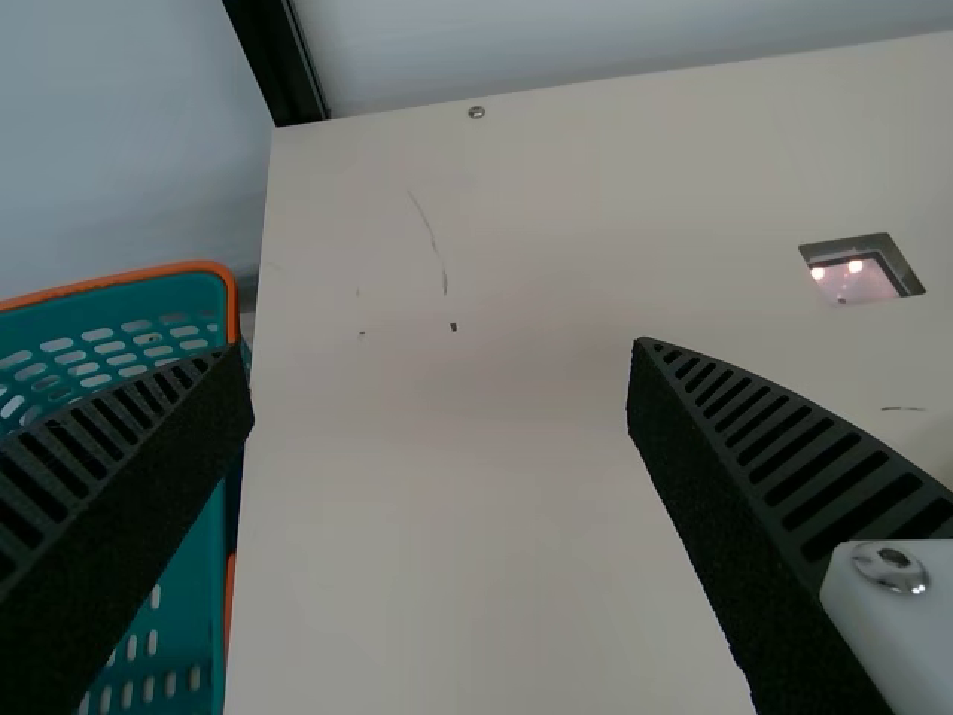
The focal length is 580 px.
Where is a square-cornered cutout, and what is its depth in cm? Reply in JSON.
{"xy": [865, 268], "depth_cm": 36.9}
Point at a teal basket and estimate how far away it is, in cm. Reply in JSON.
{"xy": [70, 346], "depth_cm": 49.5}
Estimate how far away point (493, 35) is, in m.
0.475
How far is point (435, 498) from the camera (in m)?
0.311
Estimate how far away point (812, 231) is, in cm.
38.4
